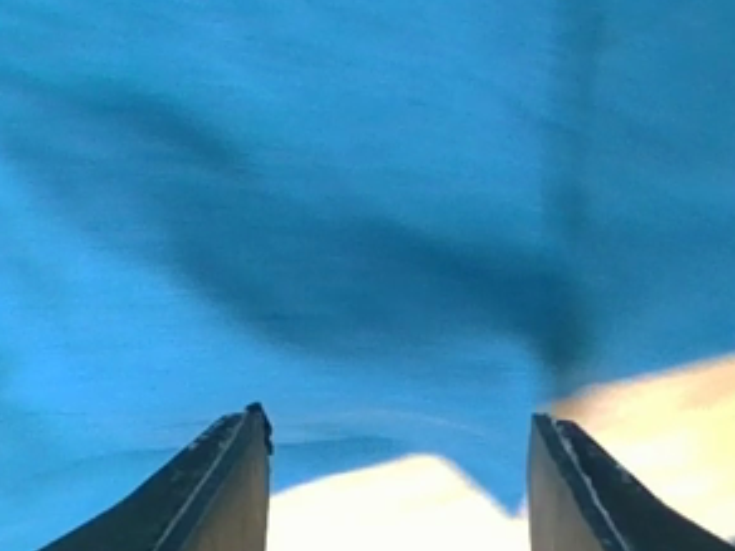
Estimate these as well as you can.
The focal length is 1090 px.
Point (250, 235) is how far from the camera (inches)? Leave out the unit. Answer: 9.3
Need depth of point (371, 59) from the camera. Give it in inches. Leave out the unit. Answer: 8.5
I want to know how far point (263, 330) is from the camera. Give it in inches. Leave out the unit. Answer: 9.4
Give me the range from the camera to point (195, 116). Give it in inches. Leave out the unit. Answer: 9.2
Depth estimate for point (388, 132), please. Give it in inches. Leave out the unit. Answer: 8.7
